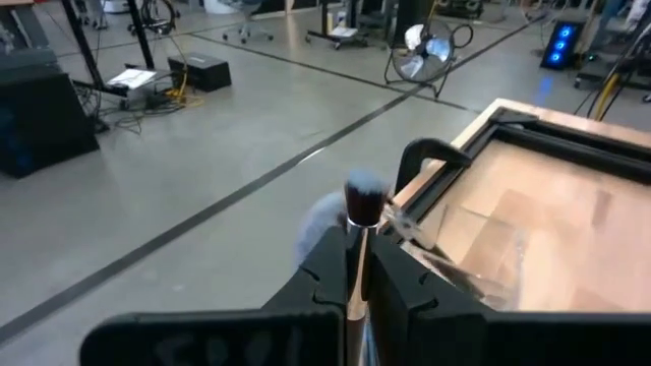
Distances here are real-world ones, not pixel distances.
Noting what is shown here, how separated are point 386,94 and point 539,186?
8.182 ft

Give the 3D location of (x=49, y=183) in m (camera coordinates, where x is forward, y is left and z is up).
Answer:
(1.785, 1.530, 0.014)

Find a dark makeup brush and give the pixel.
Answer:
(363, 198)

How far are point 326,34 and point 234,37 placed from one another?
117.4cm

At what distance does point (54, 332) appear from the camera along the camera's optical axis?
1.12m

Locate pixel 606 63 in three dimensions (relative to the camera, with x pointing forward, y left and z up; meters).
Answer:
(3.028, -2.585, 1.140)

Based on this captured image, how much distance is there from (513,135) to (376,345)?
0.47 meters

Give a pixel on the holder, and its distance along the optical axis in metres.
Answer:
(458,254), 0.304 metres

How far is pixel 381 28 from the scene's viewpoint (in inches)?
151.62

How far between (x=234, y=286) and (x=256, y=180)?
2.226 ft

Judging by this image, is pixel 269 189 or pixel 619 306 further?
pixel 269 189

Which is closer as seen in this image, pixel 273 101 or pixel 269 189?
pixel 269 189

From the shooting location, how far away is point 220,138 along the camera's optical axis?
217.5 centimetres

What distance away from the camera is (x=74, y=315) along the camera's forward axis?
46.11 inches

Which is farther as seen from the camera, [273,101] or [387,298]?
[273,101]

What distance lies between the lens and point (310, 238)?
0.14m

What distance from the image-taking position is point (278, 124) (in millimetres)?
2335

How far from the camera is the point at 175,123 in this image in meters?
2.34

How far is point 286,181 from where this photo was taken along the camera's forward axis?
1.80 m
